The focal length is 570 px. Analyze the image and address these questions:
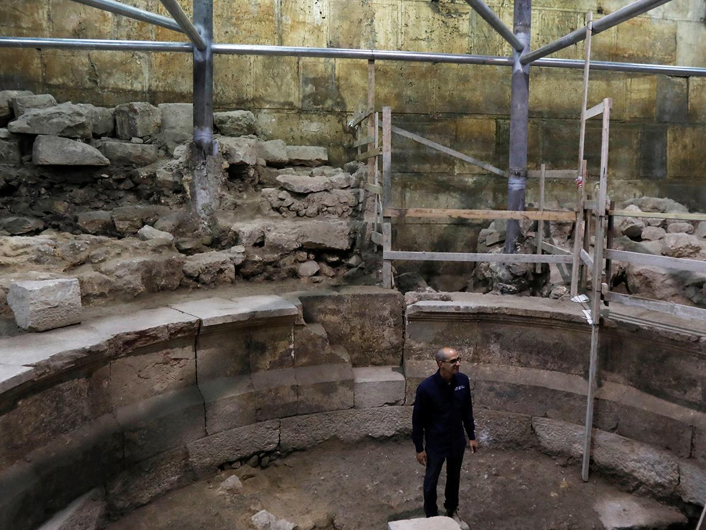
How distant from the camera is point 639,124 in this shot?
8.09m

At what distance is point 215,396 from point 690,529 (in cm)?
380

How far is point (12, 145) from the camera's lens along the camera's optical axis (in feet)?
20.8

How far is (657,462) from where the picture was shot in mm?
4415

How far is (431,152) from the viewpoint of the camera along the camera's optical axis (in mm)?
7858

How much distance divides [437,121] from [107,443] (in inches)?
225

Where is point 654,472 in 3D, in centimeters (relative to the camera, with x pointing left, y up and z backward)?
(-243, -165, -444)

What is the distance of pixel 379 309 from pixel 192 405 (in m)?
1.80

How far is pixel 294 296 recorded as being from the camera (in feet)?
17.8

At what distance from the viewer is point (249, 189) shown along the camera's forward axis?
22.4 feet

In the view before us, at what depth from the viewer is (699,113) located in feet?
26.5

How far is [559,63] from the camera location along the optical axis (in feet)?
19.4

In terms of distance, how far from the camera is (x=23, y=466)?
372 centimetres

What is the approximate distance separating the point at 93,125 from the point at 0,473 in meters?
4.27

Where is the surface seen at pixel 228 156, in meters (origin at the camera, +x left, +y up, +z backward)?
(1.41, 1.28, -6.68)

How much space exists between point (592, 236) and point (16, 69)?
7364 mm

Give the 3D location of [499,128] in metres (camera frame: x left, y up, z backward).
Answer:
(-2.16, 2.01, -7.98)

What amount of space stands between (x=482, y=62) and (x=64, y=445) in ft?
17.2

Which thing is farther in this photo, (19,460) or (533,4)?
(533,4)

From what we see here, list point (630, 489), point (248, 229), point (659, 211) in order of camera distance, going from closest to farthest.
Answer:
1. point (630, 489)
2. point (248, 229)
3. point (659, 211)

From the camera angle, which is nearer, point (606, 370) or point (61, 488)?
point (61, 488)

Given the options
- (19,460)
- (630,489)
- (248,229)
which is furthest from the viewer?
(248,229)

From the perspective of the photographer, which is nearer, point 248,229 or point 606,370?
point 606,370
